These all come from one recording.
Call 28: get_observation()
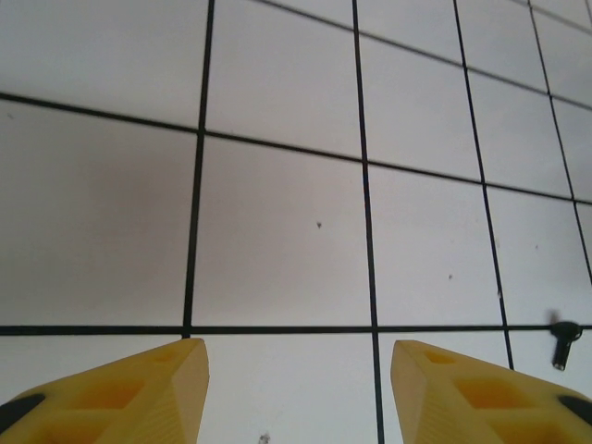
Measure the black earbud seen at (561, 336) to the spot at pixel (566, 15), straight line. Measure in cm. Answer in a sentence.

distance from the black earbud seen at (561, 336) to the spot at pixel (566, 15) is roughly 33.2 cm

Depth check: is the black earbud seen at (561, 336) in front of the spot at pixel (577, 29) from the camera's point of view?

yes

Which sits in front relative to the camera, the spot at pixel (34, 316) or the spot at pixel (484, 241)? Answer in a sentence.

Comparing the spot at pixel (34, 316) with the spot at pixel (484, 241), the nearer to the camera is the spot at pixel (34, 316).

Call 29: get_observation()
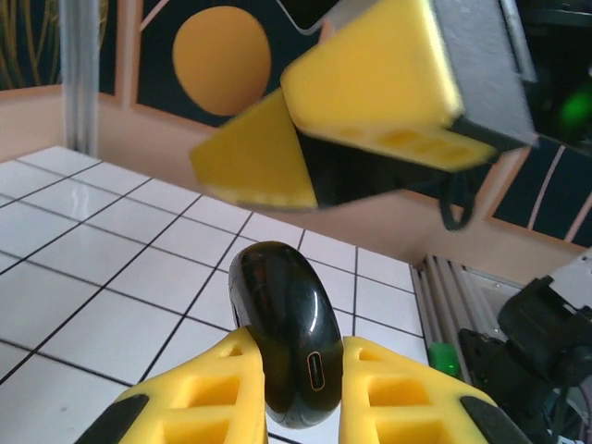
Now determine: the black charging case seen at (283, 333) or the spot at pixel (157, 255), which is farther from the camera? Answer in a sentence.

As for the black charging case seen at (283, 333) and the spot at pixel (157, 255), the farther away is the spot at pixel (157, 255).

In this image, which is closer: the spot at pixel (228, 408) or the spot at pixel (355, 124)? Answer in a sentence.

For the spot at pixel (228, 408) versus the spot at pixel (355, 124), closer to the camera is the spot at pixel (228, 408).

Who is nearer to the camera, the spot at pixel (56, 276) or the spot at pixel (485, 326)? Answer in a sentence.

From the camera's viewpoint, the closer of the spot at pixel (56, 276) and the spot at pixel (485, 326) is the spot at pixel (56, 276).

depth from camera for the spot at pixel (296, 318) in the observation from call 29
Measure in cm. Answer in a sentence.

Measured from the camera, the spot at pixel (296, 318) in the observation from call 29 is 7.9 cm away.

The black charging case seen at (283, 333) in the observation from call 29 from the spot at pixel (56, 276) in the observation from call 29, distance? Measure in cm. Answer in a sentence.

The real-world distance between the black charging case seen at (283, 333) in the observation from call 29 and the spot at pixel (56, 276) in the observation from call 29 is approximately 43.3 cm.

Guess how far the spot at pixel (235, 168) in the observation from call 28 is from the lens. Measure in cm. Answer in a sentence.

The estimated depth of the spot at pixel (235, 168) in the observation from call 28 from the camera is 19.4 cm.

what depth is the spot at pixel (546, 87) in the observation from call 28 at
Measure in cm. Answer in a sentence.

The distance from the camera to the spot at pixel (546, 87) in the observation from call 28 comes out to 32.6 cm.

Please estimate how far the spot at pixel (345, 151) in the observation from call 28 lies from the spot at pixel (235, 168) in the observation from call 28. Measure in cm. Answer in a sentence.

The estimated distance from the spot at pixel (235, 168) in the observation from call 28 to the spot at pixel (345, 151) in the observation from call 28 is 7.1 cm.

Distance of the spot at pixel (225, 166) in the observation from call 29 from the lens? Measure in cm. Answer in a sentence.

Relative to the camera, the spot at pixel (225, 166) in the observation from call 29 sits at a depth of 14.0 cm.

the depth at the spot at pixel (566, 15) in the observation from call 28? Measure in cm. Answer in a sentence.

The spot at pixel (566, 15) in the observation from call 28 has a depth from the camera of 37.3 cm.

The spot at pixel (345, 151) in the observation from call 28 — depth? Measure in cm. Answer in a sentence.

Along the camera's viewing axis, the spot at pixel (345, 151) in the observation from call 28 is 22.4 cm out.

